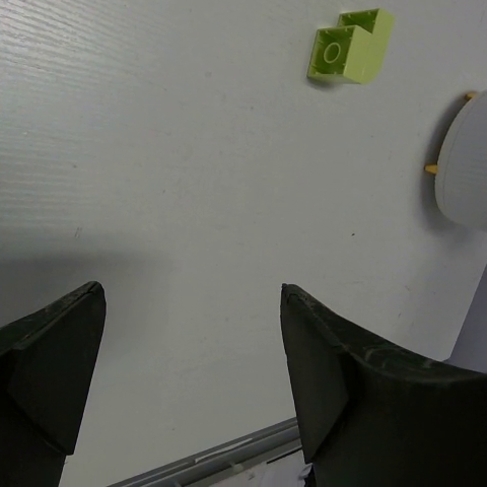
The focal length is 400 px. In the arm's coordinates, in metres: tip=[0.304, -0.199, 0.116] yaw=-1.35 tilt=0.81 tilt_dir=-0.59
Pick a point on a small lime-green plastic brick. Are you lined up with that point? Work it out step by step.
Small lime-green plastic brick: pixel (349, 51)
Spot straight below the gripper: (87, 226)
Gap right in the image: about 0.169 m
Gap up in the image: about 0.097 m
Image right, in the arm's axes = (cos(yaw), sin(yaw)) = (cos(-1.35), sin(-1.35)) = (0.219, -0.976)
Image up, in the arm's axes = (-sin(yaw), cos(yaw)) = (0.976, 0.219)
Move = gap right * image right + gap up * image up = 0.169 * (0.219, -0.976) + 0.097 * (0.976, 0.219) = (0.132, -0.144) m
New position = tip + move = (0.304, -0.199) + (0.132, -0.144) = (0.436, -0.343) m
Distance to move = sqrt(0.132^2 + (-0.144)^2) = 0.195 m
Lined up (within 0.02 m)? 0.195 >= 0.02, so no
